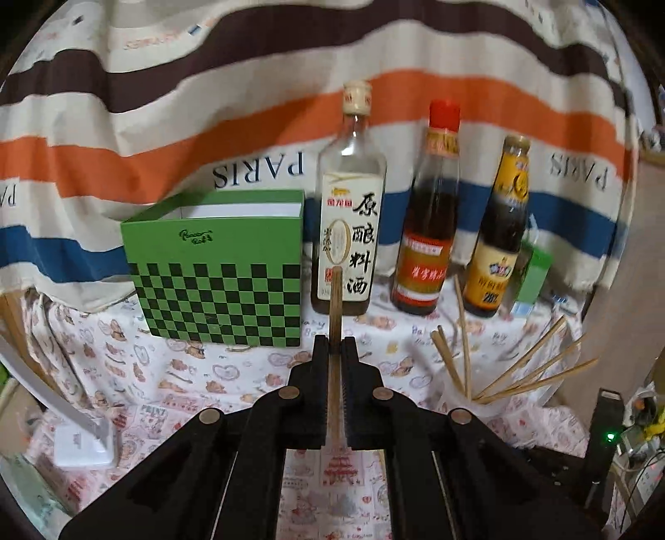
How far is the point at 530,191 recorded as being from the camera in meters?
0.28

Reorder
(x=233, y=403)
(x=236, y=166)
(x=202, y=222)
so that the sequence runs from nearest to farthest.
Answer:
(x=202, y=222) → (x=236, y=166) → (x=233, y=403)

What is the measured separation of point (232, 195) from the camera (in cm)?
29.5

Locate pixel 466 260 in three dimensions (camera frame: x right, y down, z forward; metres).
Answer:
(0.182, -0.023, 0.310)

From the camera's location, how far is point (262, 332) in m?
0.24

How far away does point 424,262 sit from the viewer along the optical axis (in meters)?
0.27

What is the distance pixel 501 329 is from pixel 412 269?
6.57 inches

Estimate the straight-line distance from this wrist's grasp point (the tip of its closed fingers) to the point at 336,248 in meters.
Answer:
0.14

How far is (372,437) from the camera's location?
0.210 feet

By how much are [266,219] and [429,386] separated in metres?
0.32

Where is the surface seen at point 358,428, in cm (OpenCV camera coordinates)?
(0.8, 4.5, 6.6)

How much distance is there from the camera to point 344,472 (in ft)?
0.80

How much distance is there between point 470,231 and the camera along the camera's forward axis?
291 mm

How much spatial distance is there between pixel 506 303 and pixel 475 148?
233 mm

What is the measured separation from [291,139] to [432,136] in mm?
170

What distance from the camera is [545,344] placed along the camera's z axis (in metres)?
0.32

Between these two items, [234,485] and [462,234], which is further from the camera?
[462,234]

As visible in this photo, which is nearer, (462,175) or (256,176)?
(462,175)

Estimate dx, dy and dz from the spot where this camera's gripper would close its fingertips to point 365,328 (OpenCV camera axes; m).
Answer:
(0.039, 0.023, 0.150)

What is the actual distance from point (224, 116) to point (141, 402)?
0.42 metres

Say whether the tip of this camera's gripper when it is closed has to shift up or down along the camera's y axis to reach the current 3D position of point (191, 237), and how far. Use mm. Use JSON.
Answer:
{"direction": "up", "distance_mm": 67}

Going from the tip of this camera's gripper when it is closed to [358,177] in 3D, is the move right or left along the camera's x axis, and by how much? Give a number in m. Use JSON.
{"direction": "right", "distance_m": 0.026}

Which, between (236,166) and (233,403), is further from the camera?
(233,403)

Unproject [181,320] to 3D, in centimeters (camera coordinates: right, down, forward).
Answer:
(-15.1, 4.4, 22.4)

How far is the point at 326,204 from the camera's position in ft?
0.79

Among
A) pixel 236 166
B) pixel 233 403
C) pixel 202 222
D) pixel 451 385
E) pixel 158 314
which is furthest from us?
pixel 233 403

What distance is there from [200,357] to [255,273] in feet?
0.51
